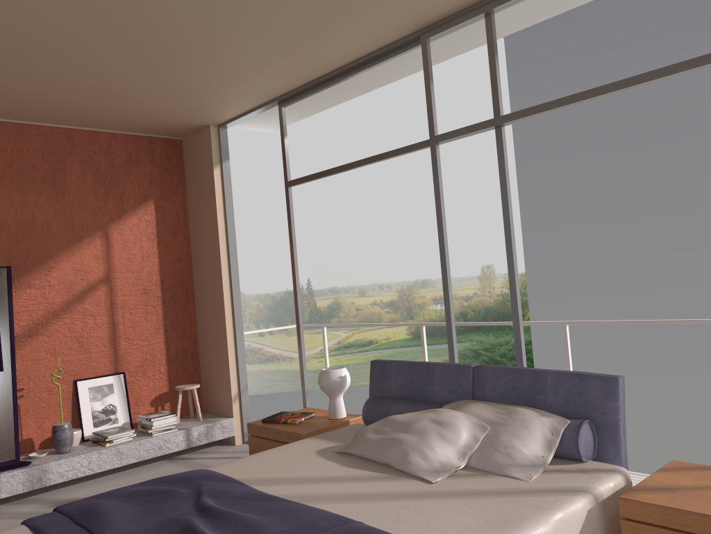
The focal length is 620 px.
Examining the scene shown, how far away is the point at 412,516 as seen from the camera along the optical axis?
2372mm

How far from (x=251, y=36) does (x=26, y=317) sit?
320 centimetres

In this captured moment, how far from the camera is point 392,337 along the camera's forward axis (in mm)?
23104

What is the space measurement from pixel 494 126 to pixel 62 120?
392cm

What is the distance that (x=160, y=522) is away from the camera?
2.45 meters

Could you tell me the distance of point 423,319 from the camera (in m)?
23.2

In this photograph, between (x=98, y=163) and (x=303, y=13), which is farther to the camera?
(x=98, y=163)

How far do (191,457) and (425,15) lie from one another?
14.0 feet

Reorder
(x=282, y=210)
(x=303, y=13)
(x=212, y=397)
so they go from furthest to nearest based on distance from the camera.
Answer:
(x=282, y=210), (x=212, y=397), (x=303, y=13)

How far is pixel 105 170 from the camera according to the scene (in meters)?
5.93

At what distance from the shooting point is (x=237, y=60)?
447 cm

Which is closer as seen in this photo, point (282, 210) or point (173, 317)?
point (173, 317)

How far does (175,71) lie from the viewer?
458 centimetres

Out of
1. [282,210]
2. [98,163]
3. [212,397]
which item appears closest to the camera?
[98,163]

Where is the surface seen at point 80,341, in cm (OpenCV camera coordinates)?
(-253, 68, 565)

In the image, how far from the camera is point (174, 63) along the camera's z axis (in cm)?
442

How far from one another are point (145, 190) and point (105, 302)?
3.88 feet

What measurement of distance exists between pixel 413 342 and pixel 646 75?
20.4 m

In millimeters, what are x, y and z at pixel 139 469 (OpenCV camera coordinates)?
(-1907, 1791, 5447)

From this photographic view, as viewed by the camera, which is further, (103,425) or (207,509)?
(103,425)

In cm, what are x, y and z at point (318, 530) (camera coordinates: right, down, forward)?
(-14, 97, 226)

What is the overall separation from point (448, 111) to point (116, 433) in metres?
20.4

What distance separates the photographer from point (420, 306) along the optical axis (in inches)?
913
